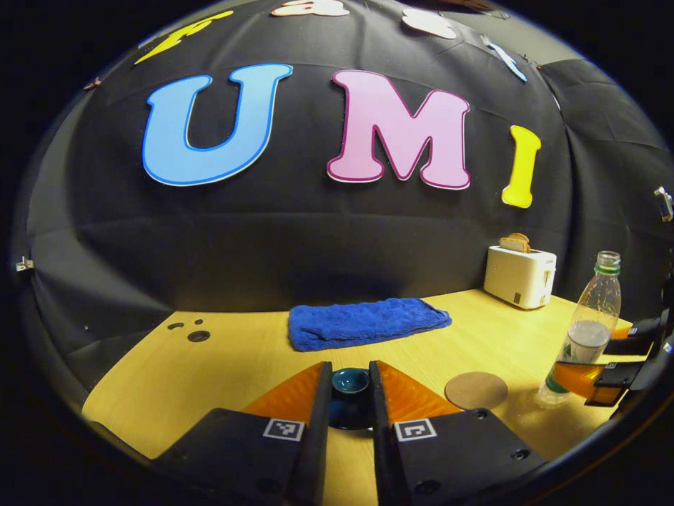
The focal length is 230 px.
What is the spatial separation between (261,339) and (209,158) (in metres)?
0.422

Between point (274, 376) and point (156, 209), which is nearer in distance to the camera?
point (274, 376)

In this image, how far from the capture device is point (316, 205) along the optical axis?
1.481 feet

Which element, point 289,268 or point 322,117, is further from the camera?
point 289,268

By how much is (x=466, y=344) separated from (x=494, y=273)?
0.309 metres

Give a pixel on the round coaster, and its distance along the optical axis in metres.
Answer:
(476, 390), 0.226 metres

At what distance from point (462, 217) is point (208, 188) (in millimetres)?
584

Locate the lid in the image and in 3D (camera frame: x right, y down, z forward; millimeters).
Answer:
(350, 386), at (7, 91, 116)

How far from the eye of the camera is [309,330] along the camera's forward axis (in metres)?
0.423

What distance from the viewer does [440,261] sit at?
541 mm

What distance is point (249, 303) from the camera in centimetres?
52.3

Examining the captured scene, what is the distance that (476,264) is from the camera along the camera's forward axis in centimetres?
56.0

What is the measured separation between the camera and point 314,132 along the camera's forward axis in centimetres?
39.5

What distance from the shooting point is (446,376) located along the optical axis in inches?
10.88

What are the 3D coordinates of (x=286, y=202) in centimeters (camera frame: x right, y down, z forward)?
(-10.0, -11.5, 43.8)

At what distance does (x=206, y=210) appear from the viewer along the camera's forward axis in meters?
0.406

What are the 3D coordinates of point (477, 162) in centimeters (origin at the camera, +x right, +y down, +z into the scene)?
(35.5, -26.5, 46.1)

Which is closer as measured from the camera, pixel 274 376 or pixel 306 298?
pixel 274 376

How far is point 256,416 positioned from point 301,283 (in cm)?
44.9
